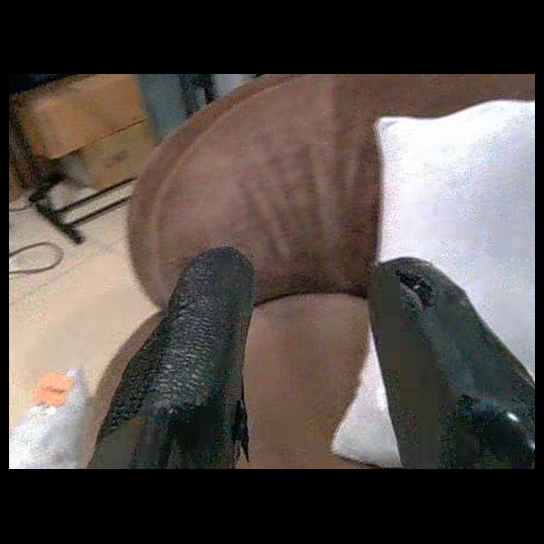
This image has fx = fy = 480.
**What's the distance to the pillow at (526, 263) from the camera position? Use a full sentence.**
From where the picture was taken, the pillow at (526, 263) is about 443 millimeters away.

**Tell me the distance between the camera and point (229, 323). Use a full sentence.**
Point (229, 323) is at a depth of 71 millimeters.

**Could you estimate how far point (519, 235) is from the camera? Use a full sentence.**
The distance from the camera to point (519, 235) is 449 millimeters.

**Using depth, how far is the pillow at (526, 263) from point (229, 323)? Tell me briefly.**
Straight-line distance, the pillow at (526, 263) to point (229, 323): 446 millimeters.

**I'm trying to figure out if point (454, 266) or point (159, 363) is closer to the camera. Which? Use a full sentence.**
Point (454, 266) and point (159, 363) differ in depth, and the closer of them is point (159, 363).

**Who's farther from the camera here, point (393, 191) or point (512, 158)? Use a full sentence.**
Measured from the camera, the farther of point (393, 191) and point (512, 158) is point (393, 191).

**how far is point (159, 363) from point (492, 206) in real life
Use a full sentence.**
The estimated distance from point (159, 363) to point (492, 206) is 468 millimeters.

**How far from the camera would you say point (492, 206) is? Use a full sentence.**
From the lens, point (492, 206) is about 463 millimeters away.

